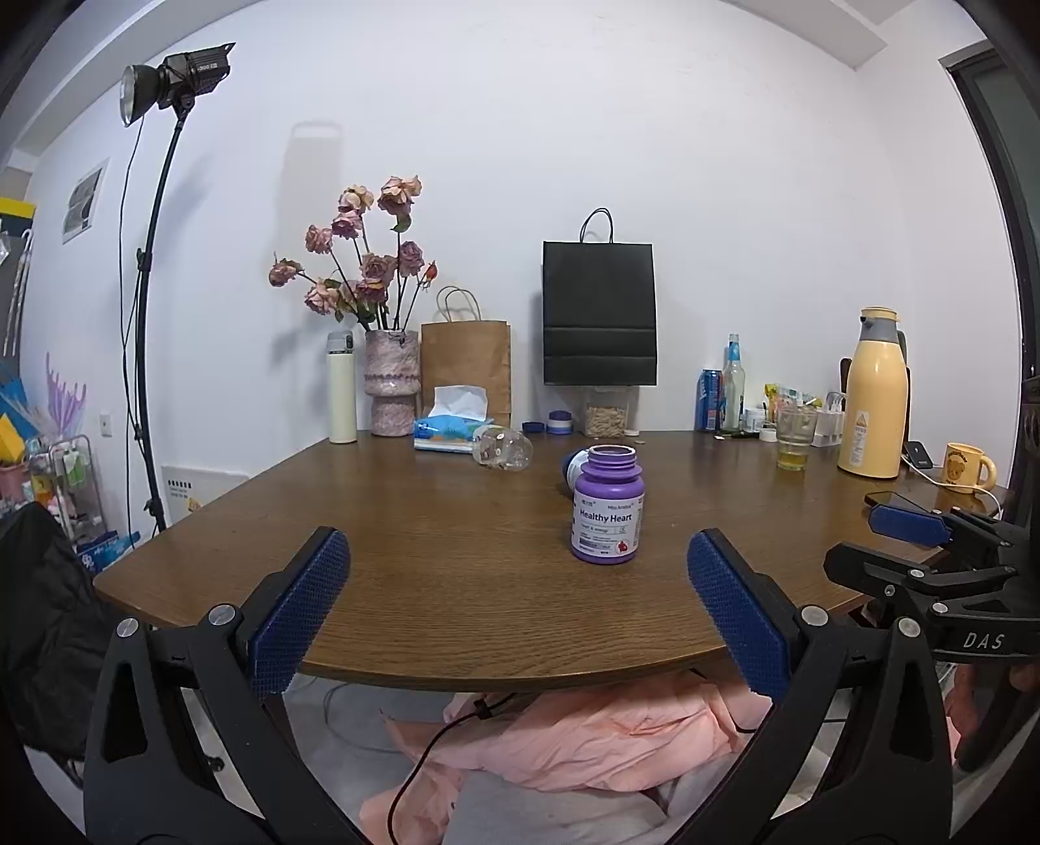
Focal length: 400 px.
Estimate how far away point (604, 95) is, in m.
0.861
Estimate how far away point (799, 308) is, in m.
0.981
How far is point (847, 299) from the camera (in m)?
0.983
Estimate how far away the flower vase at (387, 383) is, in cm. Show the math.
Actual size ≈ 12.4 cm
Edges: (364, 383), (419, 383)
Size in pixels = 419 - 364 = 55 px
Depth = focal length × actual size / size in pixels = 400 × 12.4 / 55 = 90.2 cm
